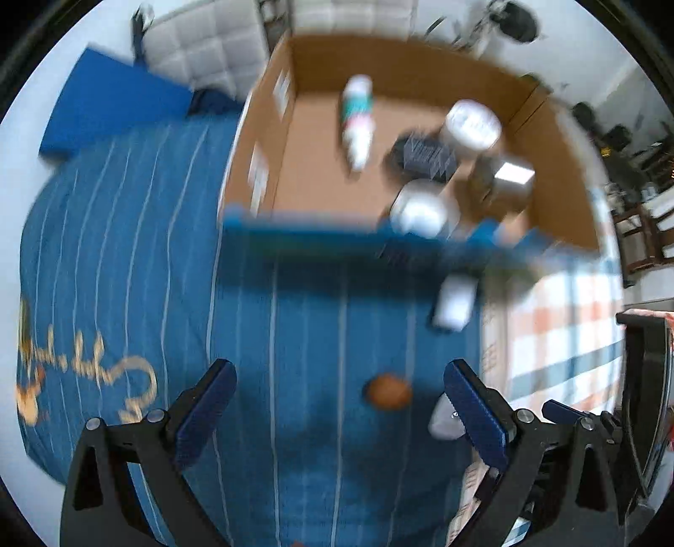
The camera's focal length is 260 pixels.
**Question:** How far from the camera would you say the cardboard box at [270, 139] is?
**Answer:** roughly 8.5in

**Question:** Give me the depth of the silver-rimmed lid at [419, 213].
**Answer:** roughly 9.1in

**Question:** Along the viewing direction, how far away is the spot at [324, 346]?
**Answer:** roughly 9.2in

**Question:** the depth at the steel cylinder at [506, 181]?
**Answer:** roughly 7.5in

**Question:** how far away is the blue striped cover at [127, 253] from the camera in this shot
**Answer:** roughly 9.5in

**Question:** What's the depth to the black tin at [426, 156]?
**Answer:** roughly 9.4in

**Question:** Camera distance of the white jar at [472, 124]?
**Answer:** roughly 9.1in

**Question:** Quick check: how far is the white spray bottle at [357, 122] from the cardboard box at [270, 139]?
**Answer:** roughly 3.7in

